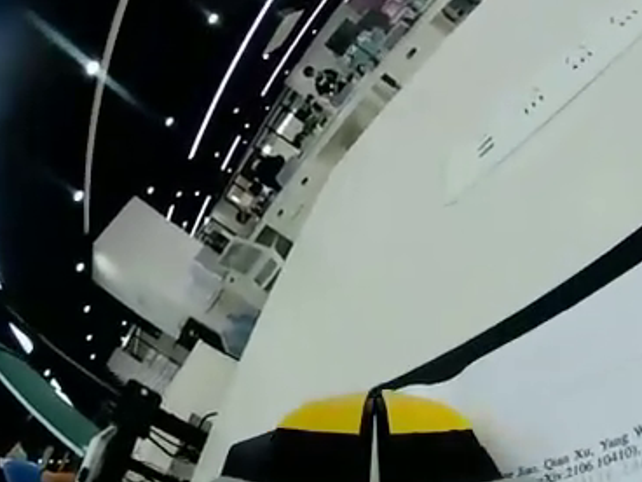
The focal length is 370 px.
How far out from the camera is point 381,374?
17.3 cm

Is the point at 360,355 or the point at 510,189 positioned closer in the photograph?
the point at 510,189

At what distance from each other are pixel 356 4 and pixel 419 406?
5.097 meters

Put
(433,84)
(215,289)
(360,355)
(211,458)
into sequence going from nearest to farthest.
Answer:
(360,355)
(211,458)
(433,84)
(215,289)

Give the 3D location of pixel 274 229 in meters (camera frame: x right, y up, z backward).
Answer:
(-0.380, 0.092, -3.019)

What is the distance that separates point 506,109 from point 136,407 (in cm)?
57.6

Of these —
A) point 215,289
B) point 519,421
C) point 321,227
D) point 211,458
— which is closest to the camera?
point 519,421

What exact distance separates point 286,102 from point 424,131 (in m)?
5.587

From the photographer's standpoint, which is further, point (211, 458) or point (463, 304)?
point (211, 458)

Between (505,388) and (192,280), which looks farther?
(192,280)

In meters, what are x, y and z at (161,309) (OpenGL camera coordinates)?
(-1.993, -0.844, -4.230)

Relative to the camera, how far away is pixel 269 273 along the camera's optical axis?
10.653 feet

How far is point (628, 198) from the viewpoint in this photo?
3.49 inches

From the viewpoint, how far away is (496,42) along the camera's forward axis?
325 millimetres

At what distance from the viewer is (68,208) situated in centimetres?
353.2

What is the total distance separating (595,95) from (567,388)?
0.141 metres

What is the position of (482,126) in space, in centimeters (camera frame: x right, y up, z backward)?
(11.4, 8.3, -23.8)

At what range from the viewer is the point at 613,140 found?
0.108 m

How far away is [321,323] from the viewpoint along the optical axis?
0.992 feet

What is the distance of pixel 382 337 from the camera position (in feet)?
0.640

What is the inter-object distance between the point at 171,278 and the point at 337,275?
14.118ft

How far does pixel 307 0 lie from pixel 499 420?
6660 mm

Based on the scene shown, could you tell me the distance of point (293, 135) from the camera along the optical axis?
5.548m
